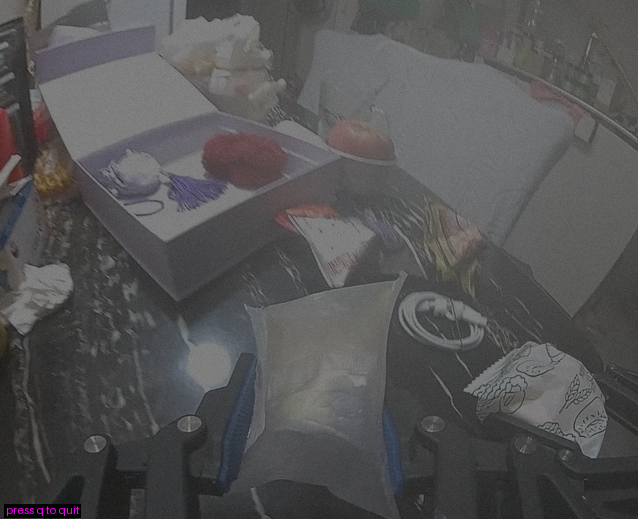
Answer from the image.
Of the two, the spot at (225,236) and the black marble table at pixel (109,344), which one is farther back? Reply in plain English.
In this photo, of the spot at (225,236) and the black marble table at pixel (109,344), the more distant one is the spot at (225,236).
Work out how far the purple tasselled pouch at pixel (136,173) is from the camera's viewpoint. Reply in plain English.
From where the picture was taken, the purple tasselled pouch at pixel (136,173) is about 31.6cm away.
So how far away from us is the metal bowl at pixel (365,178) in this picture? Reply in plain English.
The estimated depth of the metal bowl at pixel (365,178) from the camera is 35.6cm.
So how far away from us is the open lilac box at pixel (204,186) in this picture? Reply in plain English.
In this image, the depth of the open lilac box at pixel (204,186) is roughly 34.8cm.
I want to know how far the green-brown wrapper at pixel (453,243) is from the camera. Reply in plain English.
The z-distance from the camera to the green-brown wrapper at pixel (453,243) is 26.9cm.
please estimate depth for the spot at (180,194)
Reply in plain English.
The camera sees the spot at (180,194) at a depth of 33.3cm.
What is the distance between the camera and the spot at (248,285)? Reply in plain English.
The estimated depth of the spot at (248,285) from the camera is 25.8cm.
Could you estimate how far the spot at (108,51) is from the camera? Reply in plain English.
Relative to the camera, the spot at (108,51) sits at a depth of 36.4cm.
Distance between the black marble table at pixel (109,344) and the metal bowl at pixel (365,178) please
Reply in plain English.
The 3D distance between the black marble table at pixel (109,344) and the metal bowl at pixel (365,178) comes to 30.4cm.
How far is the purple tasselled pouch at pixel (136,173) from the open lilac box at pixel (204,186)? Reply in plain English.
Measured point to point, the purple tasselled pouch at pixel (136,173) and the open lilac box at pixel (204,186) are 8.4cm apart.
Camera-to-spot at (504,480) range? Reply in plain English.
Seen from the camera, the spot at (504,480) lies at a depth of 5.7cm.
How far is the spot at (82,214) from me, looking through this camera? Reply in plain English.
The spot at (82,214) lies at roughly 30.0cm from the camera.
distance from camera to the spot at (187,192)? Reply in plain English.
Relative to the camera, the spot at (187,192) sits at a depth of 33.7cm.
